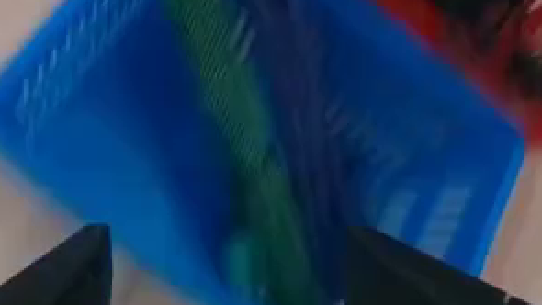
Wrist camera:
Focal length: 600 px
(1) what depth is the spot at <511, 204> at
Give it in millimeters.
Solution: 298 mm
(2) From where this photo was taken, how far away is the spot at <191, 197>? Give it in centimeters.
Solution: 22.4 cm
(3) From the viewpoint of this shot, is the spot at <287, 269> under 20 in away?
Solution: yes
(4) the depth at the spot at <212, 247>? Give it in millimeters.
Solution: 222 mm
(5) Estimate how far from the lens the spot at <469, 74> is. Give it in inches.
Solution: 8.6 in
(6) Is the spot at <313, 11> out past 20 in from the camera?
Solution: no
